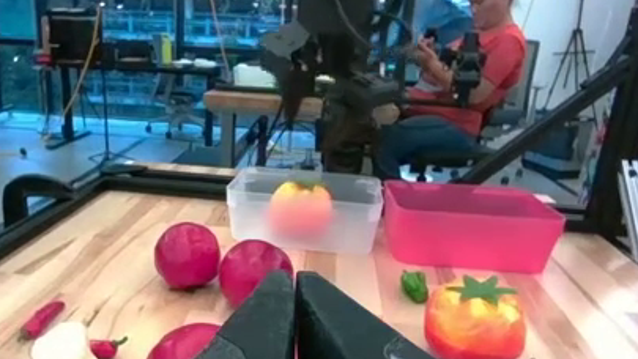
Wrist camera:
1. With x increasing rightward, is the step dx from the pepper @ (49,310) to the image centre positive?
Yes
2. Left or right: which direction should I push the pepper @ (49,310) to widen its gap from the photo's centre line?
Left
